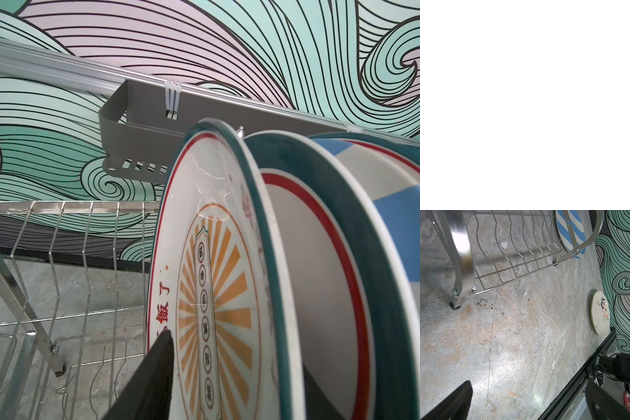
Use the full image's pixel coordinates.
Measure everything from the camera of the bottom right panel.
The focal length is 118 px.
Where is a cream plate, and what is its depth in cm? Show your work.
Location: (599, 313)
Edges: (596, 291), (603, 337)
Size in pixels = √((603 − 596)² + (337 − 291)²) = 47 px
Real size ≈ 20.6 cm
Distance = focal length × real size / size in pixels = 118 × 20.6 / 47 = 51.7 cm
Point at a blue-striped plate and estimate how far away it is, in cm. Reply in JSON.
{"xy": [579, 235], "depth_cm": 49.0}
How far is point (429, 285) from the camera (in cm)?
17.8
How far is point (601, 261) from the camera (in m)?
0.67
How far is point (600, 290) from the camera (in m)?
0.60
